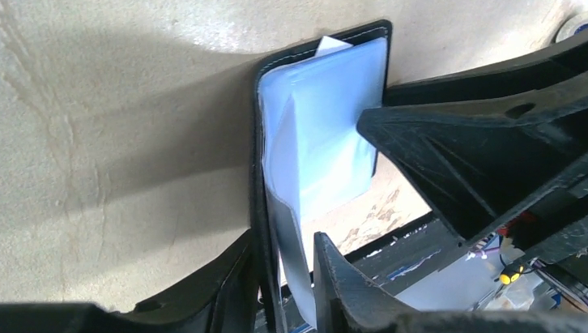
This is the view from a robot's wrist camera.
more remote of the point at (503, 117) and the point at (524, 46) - the point at (524, 46)
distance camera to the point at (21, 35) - 10.1cm
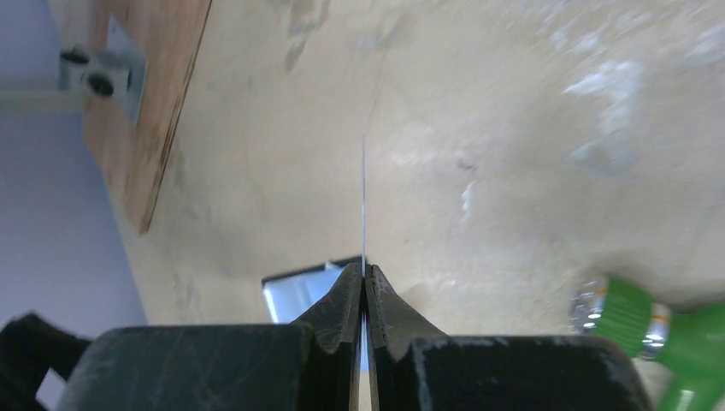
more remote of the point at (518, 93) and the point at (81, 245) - the point at (81, 245)
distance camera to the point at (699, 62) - 16.5cm
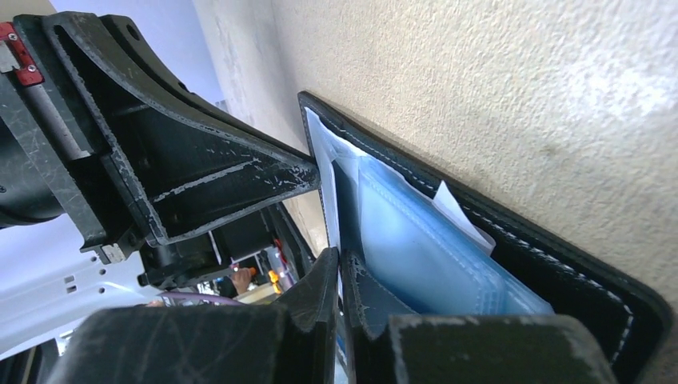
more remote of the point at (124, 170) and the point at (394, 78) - the point at (124, 170)
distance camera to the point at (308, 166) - 17.5cm
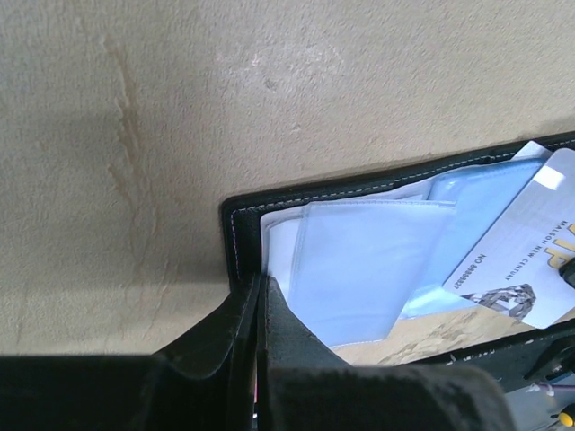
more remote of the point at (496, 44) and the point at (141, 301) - the point at (141, 301)
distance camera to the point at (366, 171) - 13.2cm
